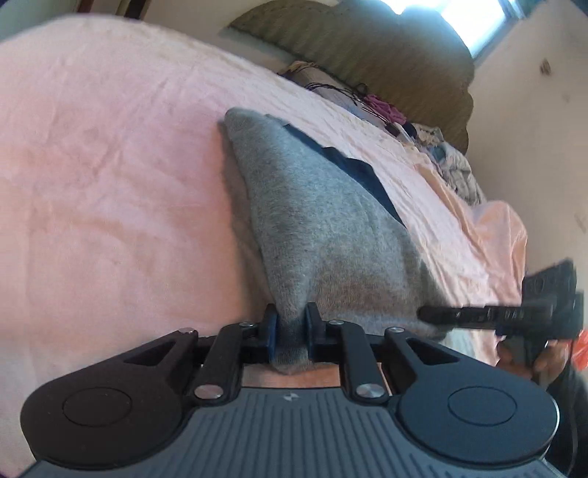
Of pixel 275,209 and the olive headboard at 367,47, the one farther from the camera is the olive headboard at 367,47.
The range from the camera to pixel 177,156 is 21.0 cm.
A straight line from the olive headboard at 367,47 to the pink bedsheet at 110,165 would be 151.2 cm long.
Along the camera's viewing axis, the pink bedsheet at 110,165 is 16.3 cm out.
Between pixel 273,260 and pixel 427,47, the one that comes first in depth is pixel 273,260.
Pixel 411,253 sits 24.6 cm from the camera.
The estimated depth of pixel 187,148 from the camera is 22.4 cm.
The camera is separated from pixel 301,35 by 106.3 cm.
